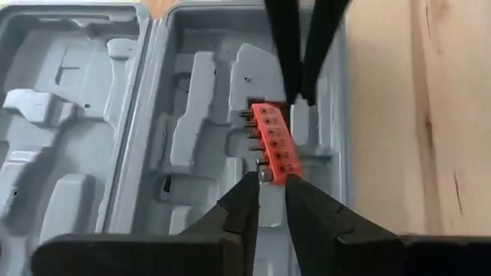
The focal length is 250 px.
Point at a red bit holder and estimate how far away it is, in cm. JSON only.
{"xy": [266, 121], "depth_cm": 13.7}
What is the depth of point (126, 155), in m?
0.13
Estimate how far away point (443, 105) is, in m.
0.16
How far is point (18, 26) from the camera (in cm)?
17.8
